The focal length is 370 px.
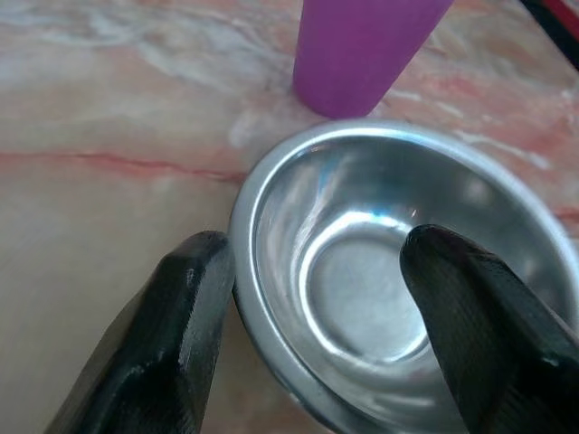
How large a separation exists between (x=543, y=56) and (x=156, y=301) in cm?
44.3

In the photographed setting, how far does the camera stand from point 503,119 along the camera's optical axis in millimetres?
266

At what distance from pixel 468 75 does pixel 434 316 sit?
271mm

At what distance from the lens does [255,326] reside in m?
0.094

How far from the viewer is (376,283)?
0.154 meters

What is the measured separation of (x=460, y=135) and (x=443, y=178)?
10.6 cm

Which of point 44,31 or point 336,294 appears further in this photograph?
point 44,31

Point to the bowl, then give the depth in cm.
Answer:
(362,270), 15.6 cm

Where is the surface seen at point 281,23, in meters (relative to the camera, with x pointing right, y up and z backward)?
(-0.010, 0.141, -0.261)

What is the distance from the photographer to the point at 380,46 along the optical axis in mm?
164

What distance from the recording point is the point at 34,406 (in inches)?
4.02

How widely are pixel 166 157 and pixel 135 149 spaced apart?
0.014 m

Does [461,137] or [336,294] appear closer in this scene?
[336,294]

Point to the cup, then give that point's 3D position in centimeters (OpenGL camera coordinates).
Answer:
(362, 53), at (3.1, 7.7, -16.9)

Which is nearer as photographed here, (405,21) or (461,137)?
(405,21)

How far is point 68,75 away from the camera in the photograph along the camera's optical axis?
7.07 inches

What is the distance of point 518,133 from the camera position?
0.260m

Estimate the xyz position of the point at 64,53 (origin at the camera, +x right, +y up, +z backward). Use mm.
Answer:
(-120, 86, -188)

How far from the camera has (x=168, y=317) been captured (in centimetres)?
6.1
